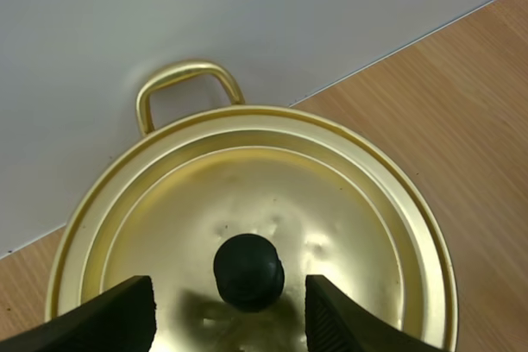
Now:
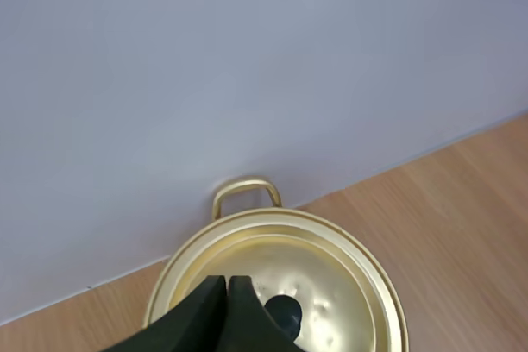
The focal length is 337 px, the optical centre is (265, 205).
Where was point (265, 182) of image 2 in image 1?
[211, 65]
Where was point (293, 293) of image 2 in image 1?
[271, 231]
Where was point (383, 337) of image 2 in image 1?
[413, 281]
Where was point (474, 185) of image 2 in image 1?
[519, 60]
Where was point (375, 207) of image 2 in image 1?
[385, 103]
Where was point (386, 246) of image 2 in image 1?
[402, 153]
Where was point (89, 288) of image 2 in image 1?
[9, 253]
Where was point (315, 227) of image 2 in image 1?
[298, 128]
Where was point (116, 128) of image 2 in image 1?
out of view
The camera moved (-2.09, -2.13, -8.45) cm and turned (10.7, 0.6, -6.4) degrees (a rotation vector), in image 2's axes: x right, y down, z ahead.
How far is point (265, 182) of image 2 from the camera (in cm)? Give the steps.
Same point in image 1: (211, 65)
Lens distortion: small
Corrected for the turn = (211, 65) rotated by (-10.7, -0.6, 6.4) degrees = (222, 129)
Parallax in y = 129 - 182 = -53 px
Pixels from centre = 129 - 205 = -76 px
Depth = (focal length * move down - pixels from centre * move ahead) / parallax = (337 * (-2.13) - (-76) * (-8.45)) / (-53) = (-717.81 - 642.2) / (-53) = -1360.01 / (-53) = 25.7 cm
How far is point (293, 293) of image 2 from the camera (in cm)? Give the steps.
Same point in image 1: (271, 231)
Lens distortion: small
Corrected for the turn = (271, 231) rotated by (-10.7, -0.6, 6.4) degrees = (261, 296)
Parallax in x = 261 - 293 = -32 px
Pixels from centre = 261 - 265 = -4 px
Depth = (focal length * move right - pixels from centre * move ahead) / parallax = (337 * (-2.09) - (-4) * (-8.45)) / (-32) = (-704.33 - 33.8) / (-32) = -738.13 / (-32) = 23.1 cm
